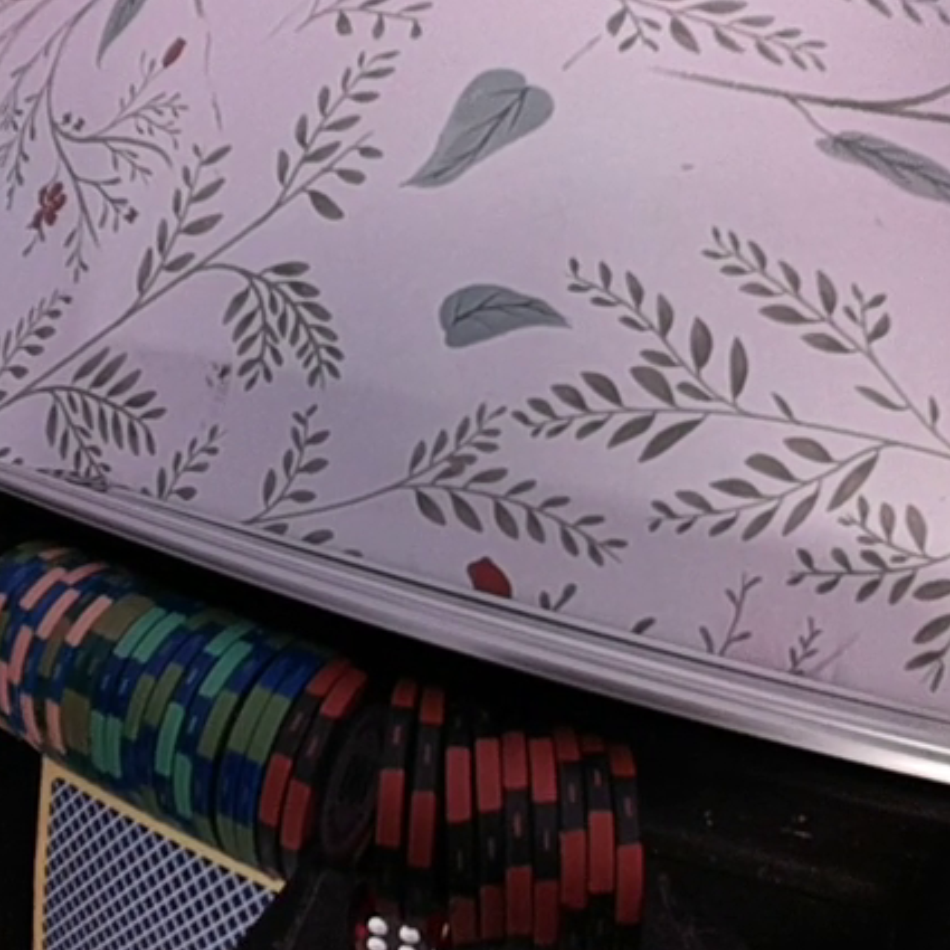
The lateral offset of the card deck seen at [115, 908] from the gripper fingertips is 7.6 cm to the left.
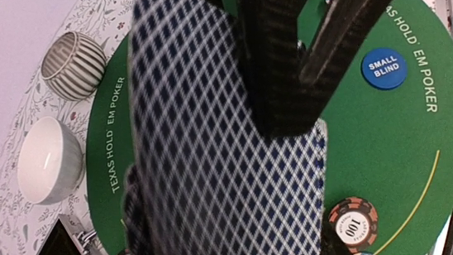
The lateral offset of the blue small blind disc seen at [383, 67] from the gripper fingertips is 13.0 cm to the right.
